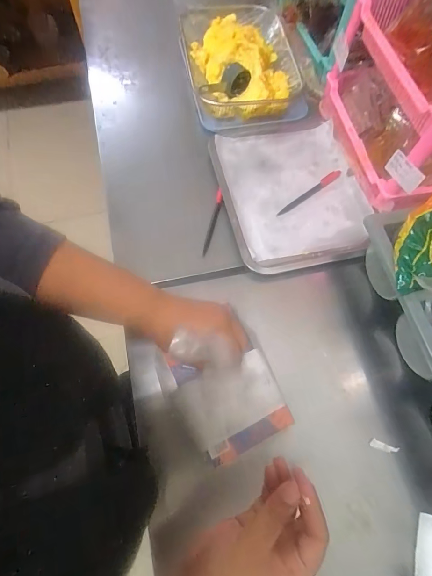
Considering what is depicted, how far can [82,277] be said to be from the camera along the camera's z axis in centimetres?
33.5

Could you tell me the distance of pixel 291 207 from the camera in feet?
1.900

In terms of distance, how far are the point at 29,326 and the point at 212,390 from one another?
0.719ft

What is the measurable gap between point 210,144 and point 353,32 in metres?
0.291

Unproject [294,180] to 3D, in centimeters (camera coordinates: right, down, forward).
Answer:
(14.1, -19.2, 59.4)

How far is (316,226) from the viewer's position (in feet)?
1.856

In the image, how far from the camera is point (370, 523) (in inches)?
15.96

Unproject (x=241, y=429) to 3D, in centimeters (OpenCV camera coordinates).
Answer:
(3.0, 16.9, 39.6)

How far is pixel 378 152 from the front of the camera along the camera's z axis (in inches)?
23.48

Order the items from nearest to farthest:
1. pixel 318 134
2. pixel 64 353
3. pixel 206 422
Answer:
pixel 64 353
pixel 206 422
pixel 318 134

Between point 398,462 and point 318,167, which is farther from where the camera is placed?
point 318,167

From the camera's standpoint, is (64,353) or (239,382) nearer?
(64,353)

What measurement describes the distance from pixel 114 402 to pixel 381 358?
1.307 feet

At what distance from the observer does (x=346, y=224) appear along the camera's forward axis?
56.3 cm

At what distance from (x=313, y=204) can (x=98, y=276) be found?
1.315 ft

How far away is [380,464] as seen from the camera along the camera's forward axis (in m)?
0.446

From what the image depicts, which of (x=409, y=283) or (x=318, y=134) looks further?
(x=318, y=134)

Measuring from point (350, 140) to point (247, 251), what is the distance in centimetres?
27.4

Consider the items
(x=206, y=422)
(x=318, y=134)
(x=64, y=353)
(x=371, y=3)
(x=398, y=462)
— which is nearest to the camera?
(x=64, y=353)

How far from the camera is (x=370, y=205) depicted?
1.810 feet

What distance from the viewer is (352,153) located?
57.9 cm

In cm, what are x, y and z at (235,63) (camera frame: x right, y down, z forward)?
(3.7, -41.7, 61.8)

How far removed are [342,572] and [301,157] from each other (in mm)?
645
